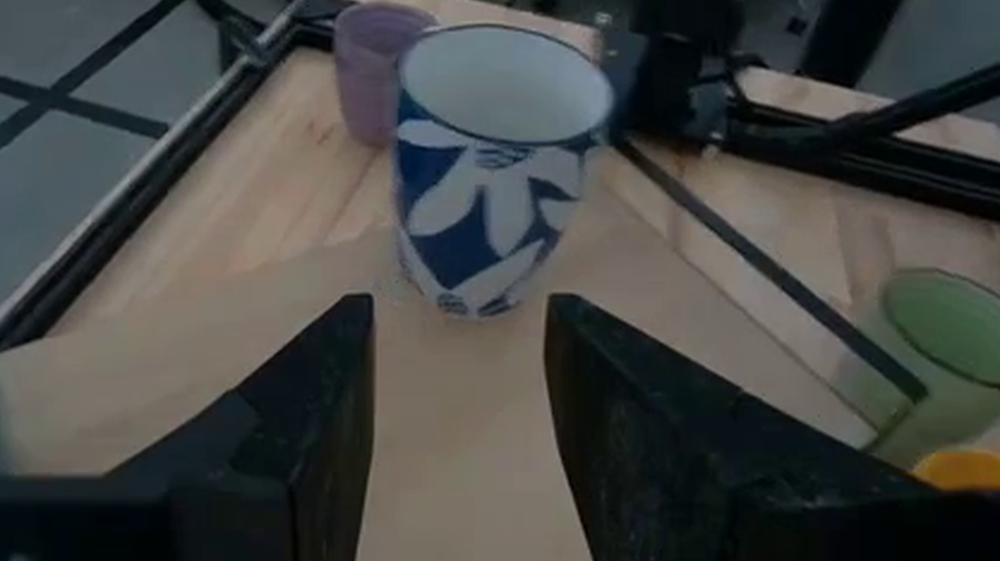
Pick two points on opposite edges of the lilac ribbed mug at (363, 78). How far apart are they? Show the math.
Physical size ~ 11.5 cm
Edges: (347, 124), (392, 3)
Size in pixels = sqrt((392 - 347)**2 + (124 - 3)**2) = 129 px
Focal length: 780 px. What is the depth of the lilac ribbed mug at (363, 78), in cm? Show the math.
Distance from the camera = focal length * physical size / size in pixels = 780 * 11.5 / 129 = 69.5 cm
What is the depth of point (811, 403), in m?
0.323
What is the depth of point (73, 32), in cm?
255.3
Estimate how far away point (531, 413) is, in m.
0.306
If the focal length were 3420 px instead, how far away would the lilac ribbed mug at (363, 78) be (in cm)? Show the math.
Distance from the camera = focal length * physical size / size in pixels = 3420 * 11.5 / 129 = 304.9 cm
